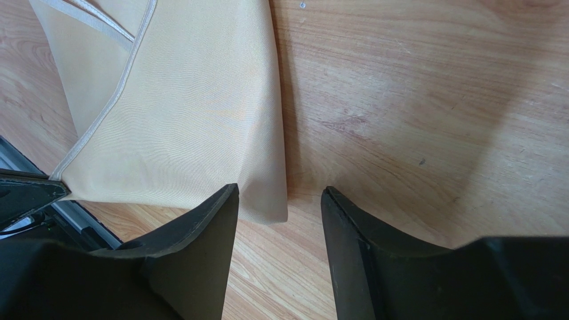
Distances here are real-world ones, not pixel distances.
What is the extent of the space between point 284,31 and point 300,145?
0.06 meters

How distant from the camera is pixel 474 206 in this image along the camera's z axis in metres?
0.12

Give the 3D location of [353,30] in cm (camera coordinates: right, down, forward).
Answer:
(3.2, -5.6, 12.5)

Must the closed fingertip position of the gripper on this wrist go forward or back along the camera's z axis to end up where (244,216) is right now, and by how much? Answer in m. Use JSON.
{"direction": "forward", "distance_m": 0.031}

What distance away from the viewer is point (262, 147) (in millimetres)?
160

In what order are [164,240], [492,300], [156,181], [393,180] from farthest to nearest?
[156,181] > [393,180] > [164,240] > [492,300]

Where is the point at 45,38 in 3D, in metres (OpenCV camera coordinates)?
(-0.244, -0.126, 0.295)

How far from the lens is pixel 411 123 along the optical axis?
0.12 meters

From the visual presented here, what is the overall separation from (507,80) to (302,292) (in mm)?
153

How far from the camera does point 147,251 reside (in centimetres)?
6.8

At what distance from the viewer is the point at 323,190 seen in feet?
0.46

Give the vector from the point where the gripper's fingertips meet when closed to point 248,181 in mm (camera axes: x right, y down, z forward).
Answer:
(-18, -4, 21)

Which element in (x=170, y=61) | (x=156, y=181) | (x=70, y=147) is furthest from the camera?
(x=70, y=147)

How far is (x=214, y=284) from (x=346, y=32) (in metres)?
0.12

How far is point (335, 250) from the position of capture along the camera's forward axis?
0.11 meters

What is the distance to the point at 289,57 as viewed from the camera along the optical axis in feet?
0.48

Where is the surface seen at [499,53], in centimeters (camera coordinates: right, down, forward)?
(7.7, -3.7, 10.0)

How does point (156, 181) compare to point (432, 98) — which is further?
point (156, 181)

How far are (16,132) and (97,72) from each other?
0.29m

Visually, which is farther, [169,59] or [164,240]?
[169,59]

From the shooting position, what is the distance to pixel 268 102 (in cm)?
15.2

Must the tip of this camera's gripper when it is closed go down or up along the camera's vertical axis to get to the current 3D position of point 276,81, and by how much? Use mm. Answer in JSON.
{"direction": "up", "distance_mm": 58}

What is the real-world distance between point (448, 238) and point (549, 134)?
5.4 centimetres

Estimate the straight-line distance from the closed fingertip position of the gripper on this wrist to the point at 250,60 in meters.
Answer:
0.07

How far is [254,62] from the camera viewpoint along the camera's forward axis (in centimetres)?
15.3

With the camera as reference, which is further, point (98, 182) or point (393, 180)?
point (98, 182)
